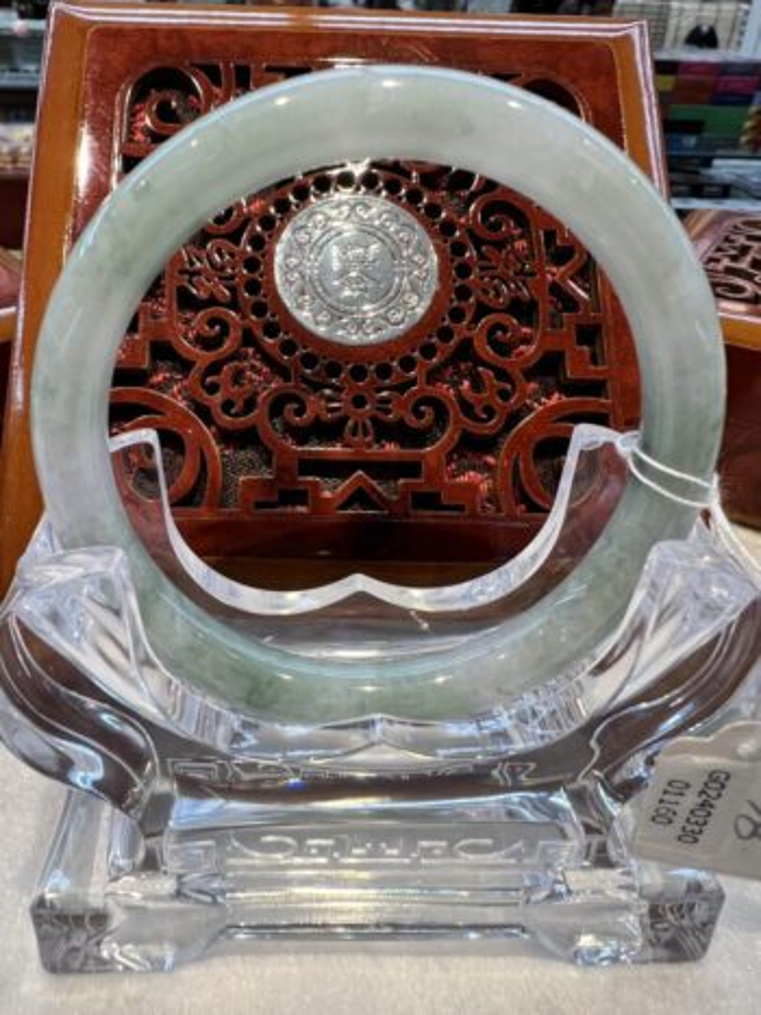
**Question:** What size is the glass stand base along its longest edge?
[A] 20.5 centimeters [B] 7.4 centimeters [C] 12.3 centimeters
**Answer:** B

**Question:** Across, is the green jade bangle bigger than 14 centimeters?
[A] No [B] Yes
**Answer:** A

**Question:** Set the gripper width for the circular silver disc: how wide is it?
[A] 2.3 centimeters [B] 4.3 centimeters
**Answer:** A

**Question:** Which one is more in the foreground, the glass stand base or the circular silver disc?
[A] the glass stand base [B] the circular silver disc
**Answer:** A

